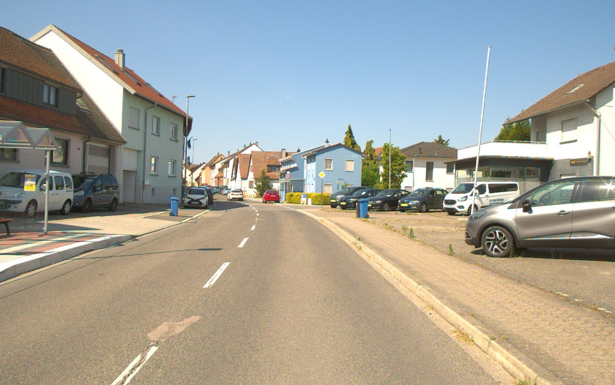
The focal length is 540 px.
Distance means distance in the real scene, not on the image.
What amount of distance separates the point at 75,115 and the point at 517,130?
33311 millimetres

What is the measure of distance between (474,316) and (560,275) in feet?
10.5

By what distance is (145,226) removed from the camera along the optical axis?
69.8ft

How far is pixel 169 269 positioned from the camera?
33.8 feet

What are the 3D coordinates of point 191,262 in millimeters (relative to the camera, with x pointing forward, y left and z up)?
(11281, 2401, -1378)

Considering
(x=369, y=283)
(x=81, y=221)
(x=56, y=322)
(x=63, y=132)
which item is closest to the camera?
(x=56, y=322)

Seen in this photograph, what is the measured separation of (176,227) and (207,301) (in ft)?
49.7

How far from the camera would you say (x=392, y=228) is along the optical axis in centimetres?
1897

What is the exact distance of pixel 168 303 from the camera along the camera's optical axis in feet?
24.2

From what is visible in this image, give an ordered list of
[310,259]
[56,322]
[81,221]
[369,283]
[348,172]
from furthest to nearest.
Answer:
[348,172], [81,221], [310,259], [369,283], [56,322]

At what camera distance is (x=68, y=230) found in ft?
56.8

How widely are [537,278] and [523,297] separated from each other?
135cm

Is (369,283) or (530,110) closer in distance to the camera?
(369,283)

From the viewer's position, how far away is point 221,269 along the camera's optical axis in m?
10.2

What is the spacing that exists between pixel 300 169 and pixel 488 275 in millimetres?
63690

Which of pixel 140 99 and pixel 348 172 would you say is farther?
pixel 348 172

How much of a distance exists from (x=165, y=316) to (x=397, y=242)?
881 cm

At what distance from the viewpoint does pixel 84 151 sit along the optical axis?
29915 mm

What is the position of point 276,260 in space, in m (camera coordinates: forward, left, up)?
(11.64, 0.66, -1.38)

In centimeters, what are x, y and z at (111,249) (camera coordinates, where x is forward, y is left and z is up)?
(1368, 492, -137)

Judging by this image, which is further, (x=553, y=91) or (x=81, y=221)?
(x=553, y=91)

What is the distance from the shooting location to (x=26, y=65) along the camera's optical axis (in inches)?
1021

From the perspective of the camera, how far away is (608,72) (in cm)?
3381
